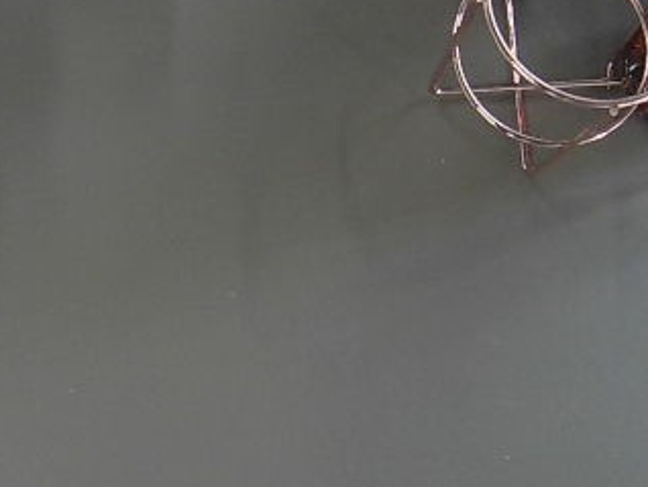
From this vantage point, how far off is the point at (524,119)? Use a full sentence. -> Along the camera's viewing axis, the point at (524,119) is 465 millimeters out.
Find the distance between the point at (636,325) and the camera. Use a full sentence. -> Judging by eye, the point at (636,325) is 454 millimeters from the camera.
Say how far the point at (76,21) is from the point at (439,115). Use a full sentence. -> The 3D distance between the point at (76,21) and the point at (439,115) comes to 180 millimeters.
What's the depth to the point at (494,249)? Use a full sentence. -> The estimated depth of the point at (494,249) from the camera is 455 millimeters.
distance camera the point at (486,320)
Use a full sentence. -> From the viewpoint of this photo, the point at (486,320) is 450 millimeters away.
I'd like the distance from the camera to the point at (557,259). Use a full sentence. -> The estimated depth of the point at (557,259) from the camera is 456 millimeters.
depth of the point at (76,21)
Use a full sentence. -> The depth of the point at (76,21) is 458 millimeters.
